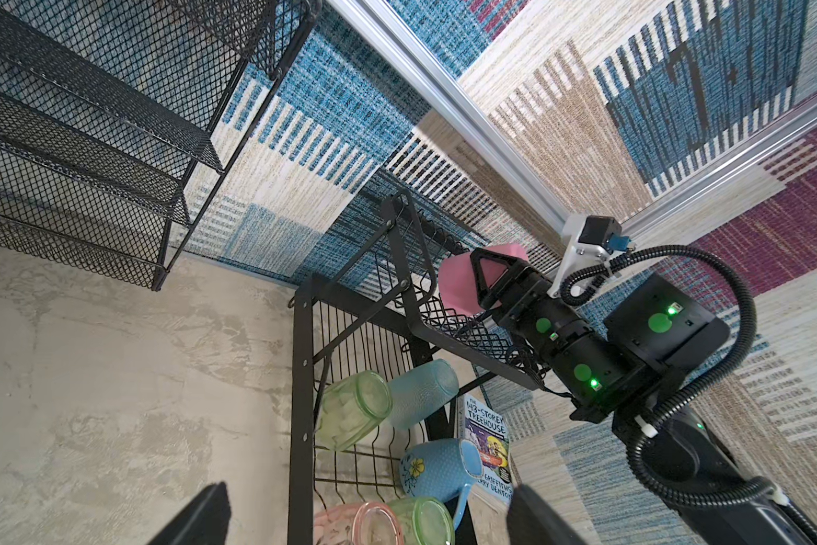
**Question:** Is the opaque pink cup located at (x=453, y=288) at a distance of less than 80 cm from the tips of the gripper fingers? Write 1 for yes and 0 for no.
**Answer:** 1

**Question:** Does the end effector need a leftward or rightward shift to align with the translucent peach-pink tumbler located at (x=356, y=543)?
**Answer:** left

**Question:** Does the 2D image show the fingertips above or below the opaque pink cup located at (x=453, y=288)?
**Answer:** below

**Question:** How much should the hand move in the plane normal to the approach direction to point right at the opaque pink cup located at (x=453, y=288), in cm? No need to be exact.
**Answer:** right by 11 cm / down by 10 cm

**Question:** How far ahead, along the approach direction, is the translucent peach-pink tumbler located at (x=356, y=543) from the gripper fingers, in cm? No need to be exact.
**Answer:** 14 cm

